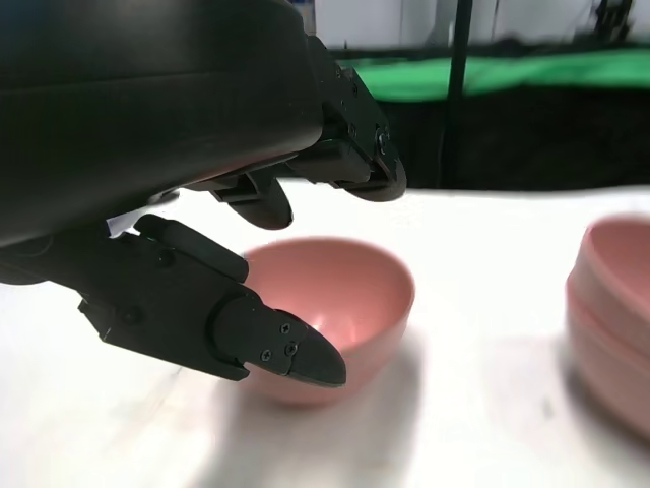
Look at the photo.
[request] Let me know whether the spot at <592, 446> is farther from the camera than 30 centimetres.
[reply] nope
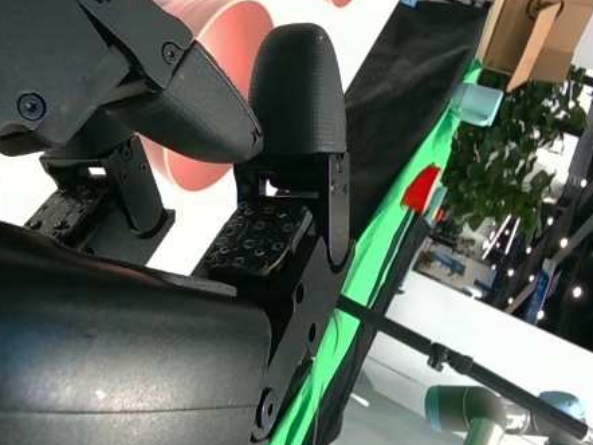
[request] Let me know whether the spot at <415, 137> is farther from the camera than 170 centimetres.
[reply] nope
